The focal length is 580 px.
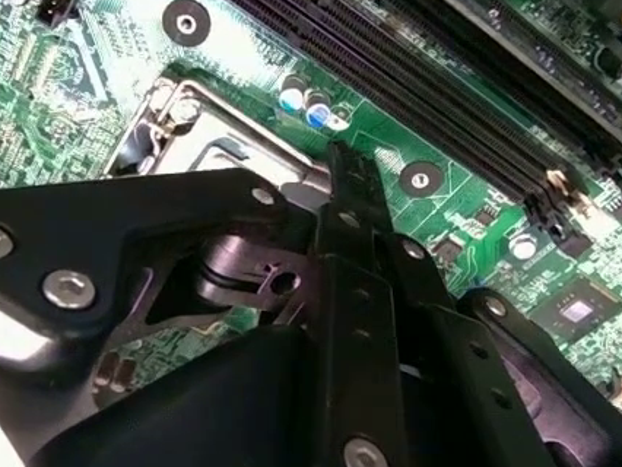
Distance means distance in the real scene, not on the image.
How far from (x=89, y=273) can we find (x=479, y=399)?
56 millimetres

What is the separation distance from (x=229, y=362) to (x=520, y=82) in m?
0.102

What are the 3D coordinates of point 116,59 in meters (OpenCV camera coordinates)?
(-0.051, -0.045, 0.148)

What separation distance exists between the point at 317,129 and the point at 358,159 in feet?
0.048

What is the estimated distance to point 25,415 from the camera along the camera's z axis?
6.6cm

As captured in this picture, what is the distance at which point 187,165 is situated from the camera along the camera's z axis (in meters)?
0.159

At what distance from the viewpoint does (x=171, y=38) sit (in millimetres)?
143

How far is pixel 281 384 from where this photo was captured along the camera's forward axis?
78mm

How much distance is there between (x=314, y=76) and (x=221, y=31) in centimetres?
2.6

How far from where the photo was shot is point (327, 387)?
0.235 ft

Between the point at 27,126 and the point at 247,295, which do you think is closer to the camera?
the point at 247,295

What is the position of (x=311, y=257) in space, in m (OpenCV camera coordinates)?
(0.000, 0.004, 0.108)

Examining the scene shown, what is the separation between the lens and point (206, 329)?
8.12 inches

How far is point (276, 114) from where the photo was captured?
15.4 cm

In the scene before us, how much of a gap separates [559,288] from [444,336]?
0.103 metres

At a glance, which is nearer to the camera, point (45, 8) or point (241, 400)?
point (241, 400)

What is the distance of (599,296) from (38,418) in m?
0.169

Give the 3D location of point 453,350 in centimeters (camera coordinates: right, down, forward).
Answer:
(2.3, 1.9, 9.2)

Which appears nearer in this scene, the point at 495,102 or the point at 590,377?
the point at 495,102

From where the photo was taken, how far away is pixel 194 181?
106 millimetres

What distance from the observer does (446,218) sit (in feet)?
0.560

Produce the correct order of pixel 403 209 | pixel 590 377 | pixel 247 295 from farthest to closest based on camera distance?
pixel 590 377, pixel 403 209, pixel 247 295

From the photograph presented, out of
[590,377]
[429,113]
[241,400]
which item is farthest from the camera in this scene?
[590,377]
